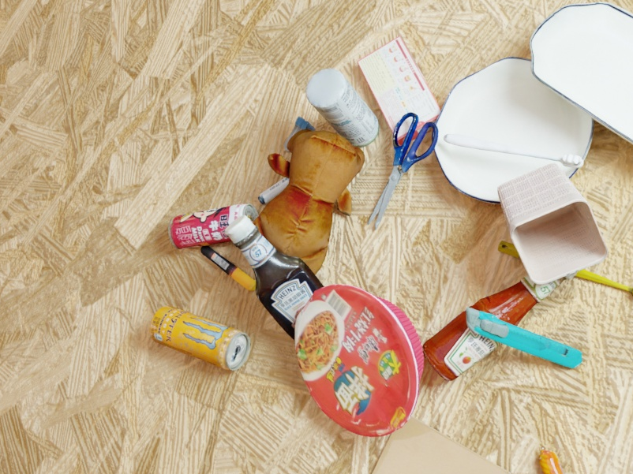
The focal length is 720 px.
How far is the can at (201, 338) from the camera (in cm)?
104.9
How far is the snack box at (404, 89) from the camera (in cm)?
105.9
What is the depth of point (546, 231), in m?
0.802
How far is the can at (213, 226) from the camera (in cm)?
110.4
